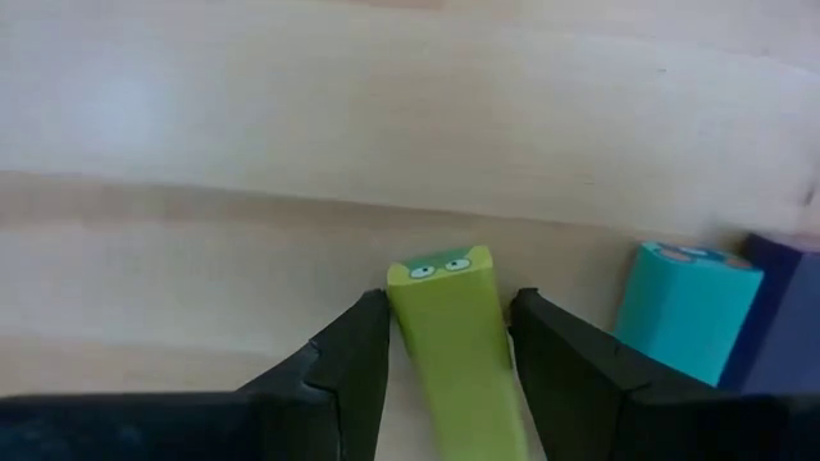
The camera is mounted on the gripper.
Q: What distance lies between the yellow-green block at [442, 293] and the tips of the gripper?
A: 1.6 cm.
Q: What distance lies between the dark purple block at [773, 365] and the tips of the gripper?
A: 7.7 cm.
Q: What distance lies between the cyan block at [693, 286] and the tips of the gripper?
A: 5.6 cm.
